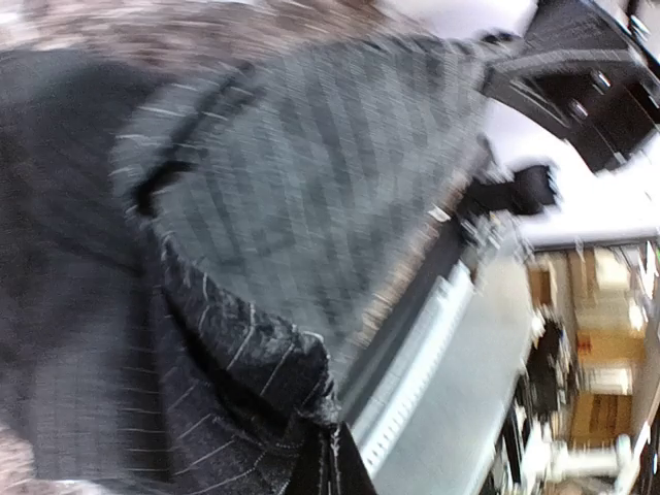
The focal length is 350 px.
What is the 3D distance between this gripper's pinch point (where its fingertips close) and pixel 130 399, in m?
0.145

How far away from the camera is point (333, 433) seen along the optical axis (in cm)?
8.2

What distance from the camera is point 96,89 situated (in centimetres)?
17.0

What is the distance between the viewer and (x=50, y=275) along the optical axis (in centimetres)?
15.9

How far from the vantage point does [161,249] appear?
0.625 ft

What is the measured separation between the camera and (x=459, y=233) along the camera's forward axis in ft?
1.617

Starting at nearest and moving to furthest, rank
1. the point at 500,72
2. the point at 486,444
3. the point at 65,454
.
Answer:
the point at 500,72 → the point at 65,454 → the point at 486,444

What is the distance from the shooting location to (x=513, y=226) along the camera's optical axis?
2.381 feet

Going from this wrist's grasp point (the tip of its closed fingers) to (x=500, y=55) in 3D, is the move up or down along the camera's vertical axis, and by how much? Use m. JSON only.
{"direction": "up", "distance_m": 0.131}

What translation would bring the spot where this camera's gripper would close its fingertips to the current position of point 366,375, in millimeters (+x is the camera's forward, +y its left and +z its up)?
(228, -41, -67)

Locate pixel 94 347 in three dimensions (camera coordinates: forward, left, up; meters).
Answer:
(0.170, 0.131, -0.057)

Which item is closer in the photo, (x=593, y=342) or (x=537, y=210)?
(x=537, y=210)

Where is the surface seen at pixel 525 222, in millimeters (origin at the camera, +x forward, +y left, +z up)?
(735, -480, 62)

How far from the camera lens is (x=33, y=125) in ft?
0.479

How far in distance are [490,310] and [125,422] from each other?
23.03 inches

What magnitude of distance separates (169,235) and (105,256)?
4.2 cm

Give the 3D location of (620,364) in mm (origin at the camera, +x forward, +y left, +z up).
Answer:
(3936, -4680, -1809)

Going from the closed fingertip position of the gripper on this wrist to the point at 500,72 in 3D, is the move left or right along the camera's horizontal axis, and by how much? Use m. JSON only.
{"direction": "right", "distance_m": 0.070}

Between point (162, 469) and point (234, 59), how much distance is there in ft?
0.958

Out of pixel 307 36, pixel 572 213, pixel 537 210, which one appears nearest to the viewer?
pixel 307 36

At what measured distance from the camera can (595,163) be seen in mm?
146

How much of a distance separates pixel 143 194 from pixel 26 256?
8.1 cm

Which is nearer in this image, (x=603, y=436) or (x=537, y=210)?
(x=537, y=210)

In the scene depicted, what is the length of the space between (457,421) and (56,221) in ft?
1.794

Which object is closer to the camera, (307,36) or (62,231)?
(62,231)

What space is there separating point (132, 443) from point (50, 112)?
20.0 cm

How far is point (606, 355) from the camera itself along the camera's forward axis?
13.552 feet
